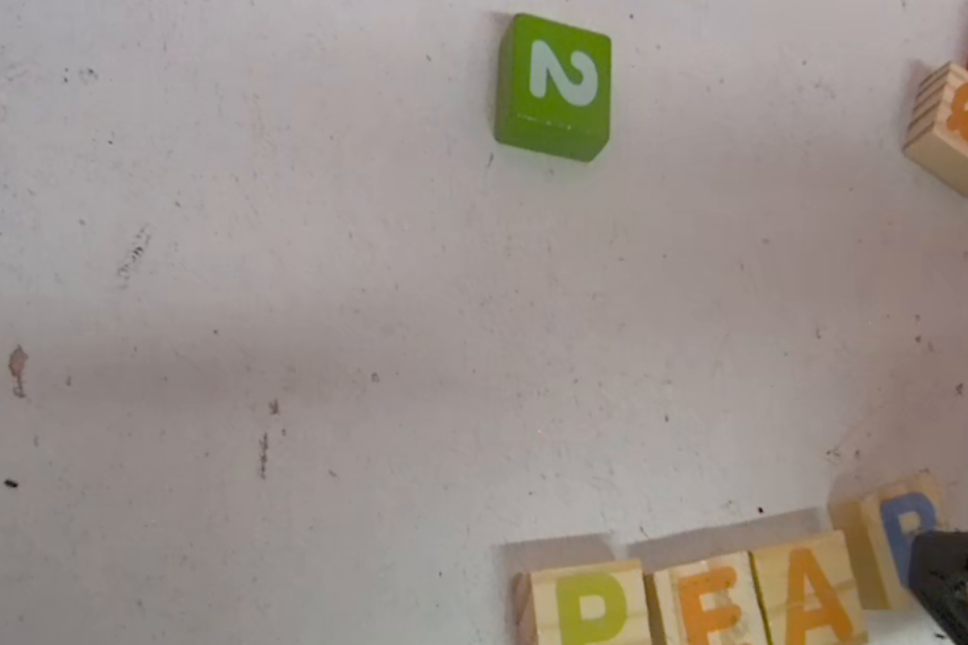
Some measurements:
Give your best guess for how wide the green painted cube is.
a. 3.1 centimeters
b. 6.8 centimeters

a

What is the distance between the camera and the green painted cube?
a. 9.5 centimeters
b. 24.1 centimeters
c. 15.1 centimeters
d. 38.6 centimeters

b

